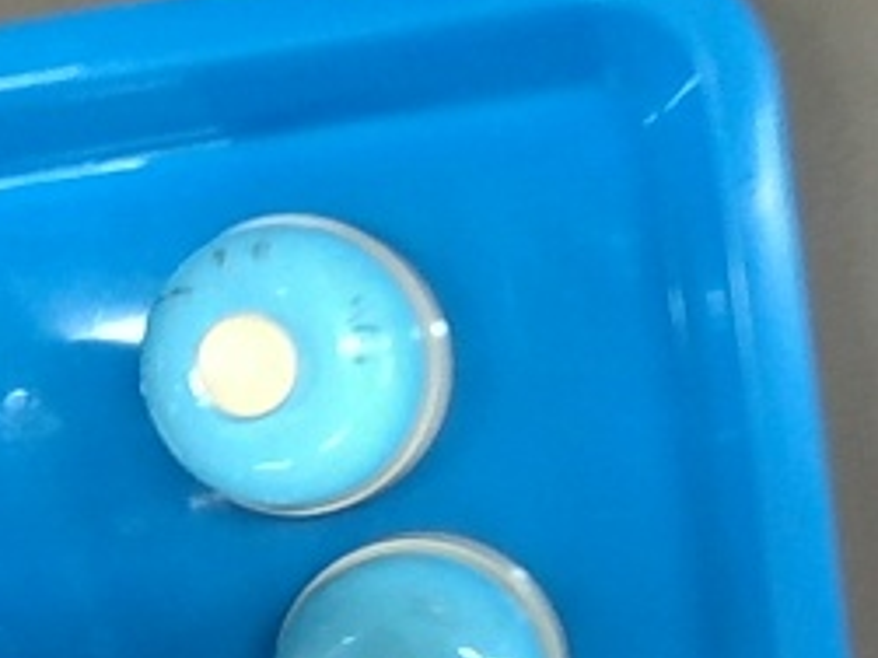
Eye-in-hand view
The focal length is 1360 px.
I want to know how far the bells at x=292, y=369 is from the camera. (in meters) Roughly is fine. Estimated at 0.26 m.
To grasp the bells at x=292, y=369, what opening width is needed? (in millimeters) About 63 mm across.
